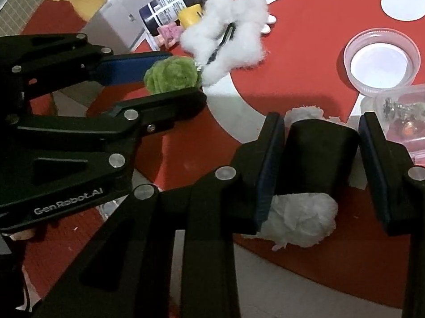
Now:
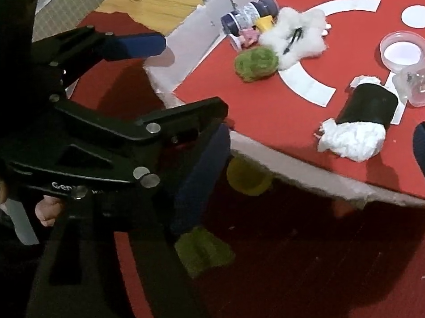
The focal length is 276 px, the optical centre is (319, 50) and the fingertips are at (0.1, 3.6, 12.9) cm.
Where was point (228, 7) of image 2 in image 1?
out of view
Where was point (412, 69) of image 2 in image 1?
[393, 93]
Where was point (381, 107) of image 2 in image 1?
[330, 166]
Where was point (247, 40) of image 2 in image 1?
[167, 40]
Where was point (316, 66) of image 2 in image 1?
[251, 83]
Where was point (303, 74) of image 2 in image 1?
[233, 95]
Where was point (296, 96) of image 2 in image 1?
[221, 132]
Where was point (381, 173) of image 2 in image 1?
[331, 269]
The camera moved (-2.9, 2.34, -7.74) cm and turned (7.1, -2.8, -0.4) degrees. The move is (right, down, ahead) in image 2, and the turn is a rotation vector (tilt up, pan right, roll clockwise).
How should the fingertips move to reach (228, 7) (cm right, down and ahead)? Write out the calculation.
Same point in image 1: out of view, so can't triangulate
Estimated depth ≈ 28.5 cm
Right of the camera ≈ -9.8 cm
Down from the camera ≈ -4.6 cm
From the fingertips = (right, down, depth) - fingertips = (-9.8, -4.6, 28.5) - (0.1, 3.6, 12.9) = (-9.9, -8.2, 15.6) cm
Between the fingers? no
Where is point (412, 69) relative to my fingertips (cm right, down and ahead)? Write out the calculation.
Same point in image 1: (393, 93)
Lens distortion: small
Corrected for the turn = (393, 93) rotated by (-7.1, 2.8, 0.4) degrees = (410, 130)
Disparity in y = 130 - 69 = 61 px
Pixels from centre = 130 - 50 = 80 px
Depth = (focal length × move down - pixels from centre × move ahead) / disparity = (276 × 2.34 - 80 × (-7.74)) / 61 = (645.84 - (-619.2)) / 61 = 1265.04 / 61 = 20.7 cm
Right of the camera ≈ 7.3 cm
Down from the camera ≈ 1.5 cm
From the fingertips = (right, down, depth) - fingertips = (7.3, 1.5, 20.7) - (0.1, 3.6, 12.9) = (7.2, -2.1, 7.8) cm
Between the fingers? no
